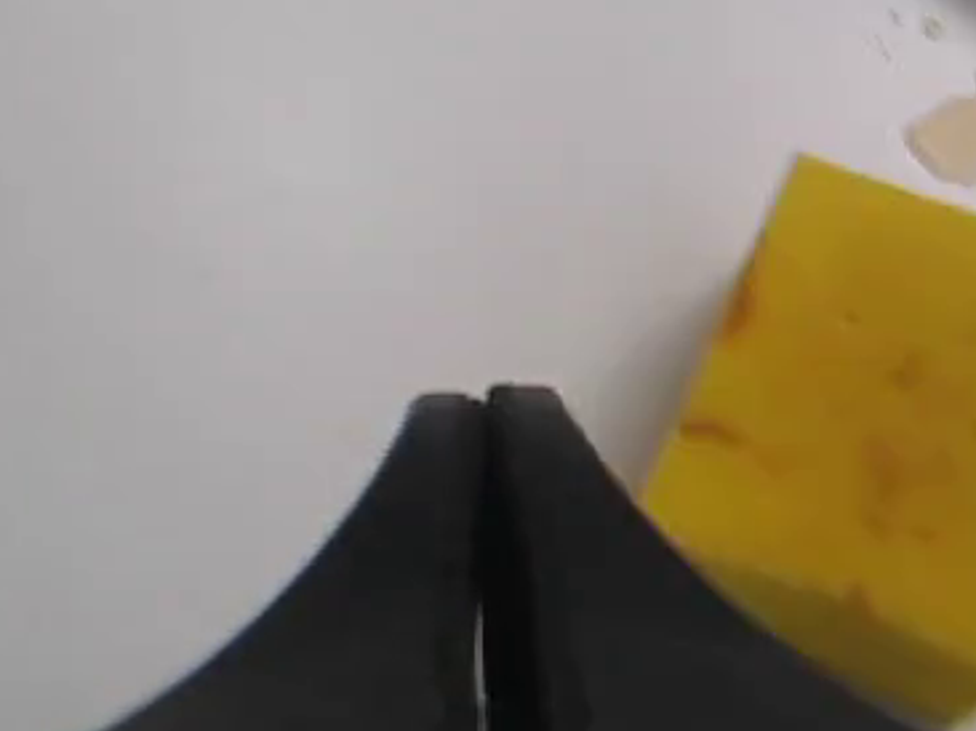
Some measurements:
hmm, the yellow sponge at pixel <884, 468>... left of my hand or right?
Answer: Confirmed: right.
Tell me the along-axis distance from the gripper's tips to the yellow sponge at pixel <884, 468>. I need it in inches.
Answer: Around 7.0 inches to go.
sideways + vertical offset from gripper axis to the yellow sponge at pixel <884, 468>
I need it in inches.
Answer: It's 3.9 inches right and 4.1 inches down.
